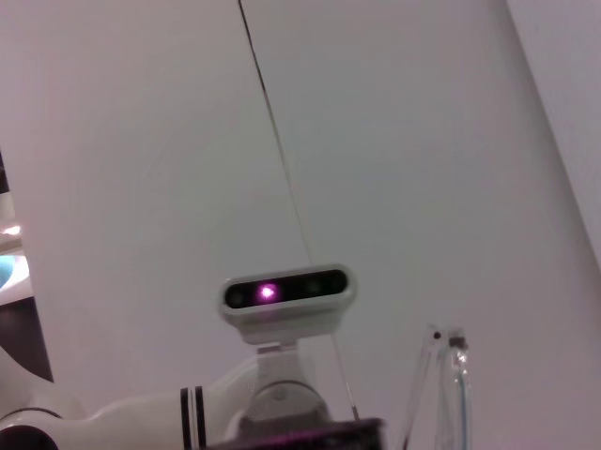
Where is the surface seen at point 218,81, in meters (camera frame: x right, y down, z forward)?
(-0.126, -0.207, 0.812)

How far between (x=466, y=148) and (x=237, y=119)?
1.068 ft

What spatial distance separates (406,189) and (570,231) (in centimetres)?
23.3

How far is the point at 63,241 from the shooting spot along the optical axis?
81.0cm

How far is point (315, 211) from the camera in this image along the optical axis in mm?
795

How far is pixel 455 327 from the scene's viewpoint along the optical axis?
30.75 inches

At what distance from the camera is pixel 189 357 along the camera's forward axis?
787 millimetres

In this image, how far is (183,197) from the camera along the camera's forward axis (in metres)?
0.803

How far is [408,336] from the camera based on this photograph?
0.782m

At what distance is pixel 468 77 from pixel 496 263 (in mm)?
266

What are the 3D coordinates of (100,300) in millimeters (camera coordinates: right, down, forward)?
(-288, 104, 800)

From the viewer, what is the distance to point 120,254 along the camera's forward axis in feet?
2.634

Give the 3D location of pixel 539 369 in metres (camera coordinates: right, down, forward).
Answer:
(0.317, 0.196, 0.782)

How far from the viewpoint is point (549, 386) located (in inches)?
30.74

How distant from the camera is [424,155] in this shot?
2.625 ft

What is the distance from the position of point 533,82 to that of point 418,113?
168 mm

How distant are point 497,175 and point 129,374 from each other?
58.1 centimetres

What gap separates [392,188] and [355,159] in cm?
6.7
